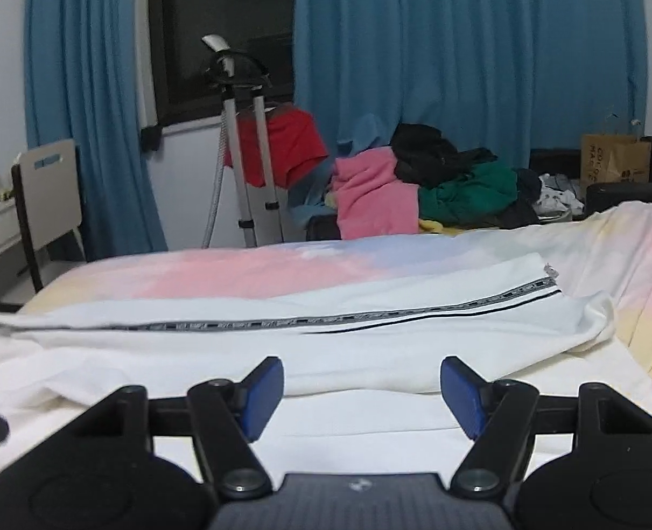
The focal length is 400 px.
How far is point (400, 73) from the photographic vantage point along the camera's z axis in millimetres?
1530

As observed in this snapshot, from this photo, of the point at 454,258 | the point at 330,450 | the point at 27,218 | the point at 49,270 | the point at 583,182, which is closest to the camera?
the point at 330,450

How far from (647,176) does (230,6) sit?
6.778ft

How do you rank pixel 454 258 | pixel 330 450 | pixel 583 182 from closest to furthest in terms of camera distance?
pixel 330 450, pixel 454 258, pixel 583 182

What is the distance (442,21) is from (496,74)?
0.33 meters

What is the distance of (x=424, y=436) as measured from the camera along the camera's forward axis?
1.046 feet

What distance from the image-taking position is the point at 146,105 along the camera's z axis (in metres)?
1.81

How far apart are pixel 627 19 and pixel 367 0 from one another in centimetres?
128.7

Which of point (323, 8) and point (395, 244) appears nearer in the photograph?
point (395, 244)

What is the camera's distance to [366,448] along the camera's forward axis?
0.32 metres

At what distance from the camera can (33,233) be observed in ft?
3.97

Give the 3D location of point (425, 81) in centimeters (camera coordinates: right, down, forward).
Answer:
(40.9, -79.1, 155.6)

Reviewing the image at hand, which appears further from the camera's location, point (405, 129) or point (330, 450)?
point (405, 129)

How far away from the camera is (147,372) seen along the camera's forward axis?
0.42 m

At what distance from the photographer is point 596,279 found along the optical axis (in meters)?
0.50

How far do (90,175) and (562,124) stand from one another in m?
2.33

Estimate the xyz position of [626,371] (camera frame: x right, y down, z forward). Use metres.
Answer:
(0.321, 0.114, 0.330)

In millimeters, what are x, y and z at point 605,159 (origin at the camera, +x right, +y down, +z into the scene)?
(1079, -425, 1247)

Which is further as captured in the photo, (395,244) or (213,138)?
(213,138)

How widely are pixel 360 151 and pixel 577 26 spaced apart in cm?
120.5

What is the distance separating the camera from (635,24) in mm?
1226

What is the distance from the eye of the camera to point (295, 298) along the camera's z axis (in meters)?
0.55

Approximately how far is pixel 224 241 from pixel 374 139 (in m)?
0.91
